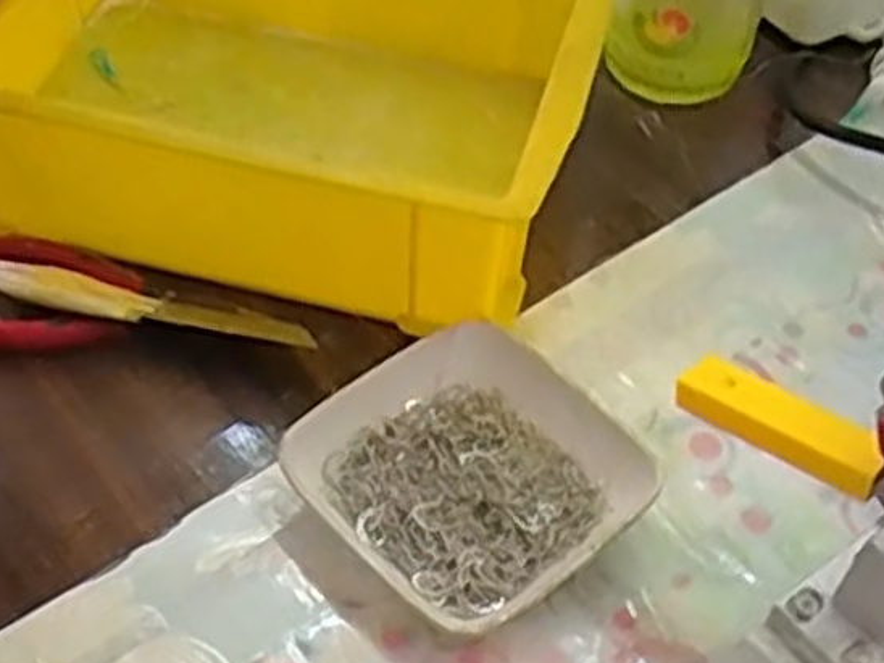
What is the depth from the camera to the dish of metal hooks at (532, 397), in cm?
38.4
